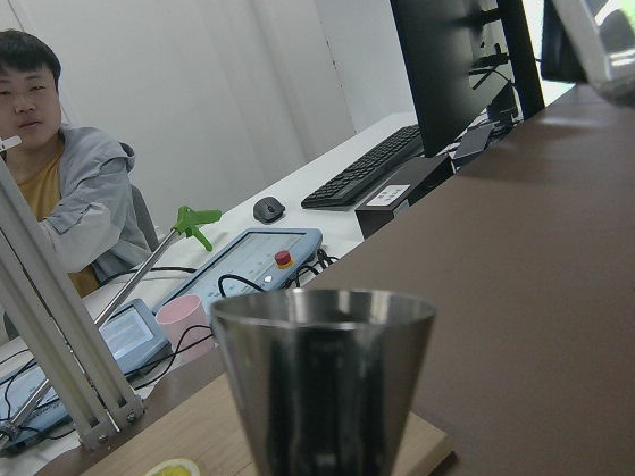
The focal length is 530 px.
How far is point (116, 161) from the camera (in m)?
1.233
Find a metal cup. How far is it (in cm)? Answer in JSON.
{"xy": [323, 362], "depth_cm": 15.3}
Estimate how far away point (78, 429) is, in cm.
53.4
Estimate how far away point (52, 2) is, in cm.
227.1
